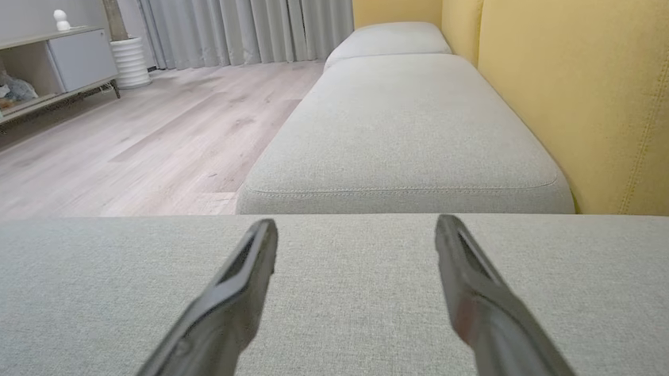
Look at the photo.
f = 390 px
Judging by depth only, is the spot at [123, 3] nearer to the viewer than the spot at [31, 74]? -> no
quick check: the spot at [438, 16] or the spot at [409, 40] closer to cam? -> the spot at [409, 40]
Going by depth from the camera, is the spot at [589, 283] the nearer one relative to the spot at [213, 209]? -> yes
